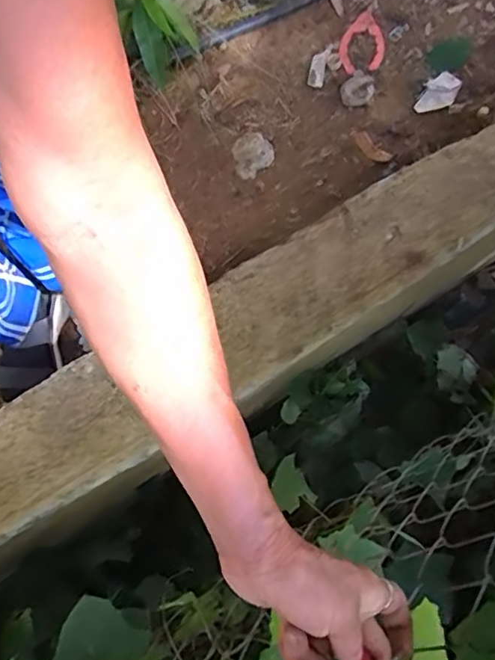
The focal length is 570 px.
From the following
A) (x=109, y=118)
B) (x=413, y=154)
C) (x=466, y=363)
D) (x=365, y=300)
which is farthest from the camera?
(x=466, y=363)

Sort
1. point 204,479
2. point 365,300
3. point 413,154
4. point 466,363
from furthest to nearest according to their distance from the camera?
point 466,363
point 413,154
point 365,300
point 204,479

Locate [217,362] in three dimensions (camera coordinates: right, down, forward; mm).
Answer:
(-16, 17, 302)

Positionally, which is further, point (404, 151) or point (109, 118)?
point (404, 151)

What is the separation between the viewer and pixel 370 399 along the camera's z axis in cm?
119.0

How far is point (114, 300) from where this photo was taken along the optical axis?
27.9 cm

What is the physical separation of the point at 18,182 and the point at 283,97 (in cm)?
93.9

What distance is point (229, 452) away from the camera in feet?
1.012

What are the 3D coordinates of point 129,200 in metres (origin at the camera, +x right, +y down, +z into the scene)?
(-0.055, -0.061, 0.267)

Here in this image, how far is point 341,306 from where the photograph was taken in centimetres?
81.2

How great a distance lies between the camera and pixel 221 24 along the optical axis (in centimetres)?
115.1

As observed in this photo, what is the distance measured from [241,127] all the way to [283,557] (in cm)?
90.3

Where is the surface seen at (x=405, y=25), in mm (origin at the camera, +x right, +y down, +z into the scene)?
(322, -621, 1148)

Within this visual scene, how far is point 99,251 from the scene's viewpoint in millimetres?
270

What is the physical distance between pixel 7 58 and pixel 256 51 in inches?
40.14

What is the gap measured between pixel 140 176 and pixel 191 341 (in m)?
0.085

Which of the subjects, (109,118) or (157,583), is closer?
(109,118)

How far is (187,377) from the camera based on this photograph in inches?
11.56

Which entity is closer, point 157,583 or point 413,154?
point 157,583

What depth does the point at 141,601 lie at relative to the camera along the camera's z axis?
851 mm

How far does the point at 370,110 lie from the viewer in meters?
1.094

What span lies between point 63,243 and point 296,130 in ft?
2.927

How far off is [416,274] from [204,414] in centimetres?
60.6
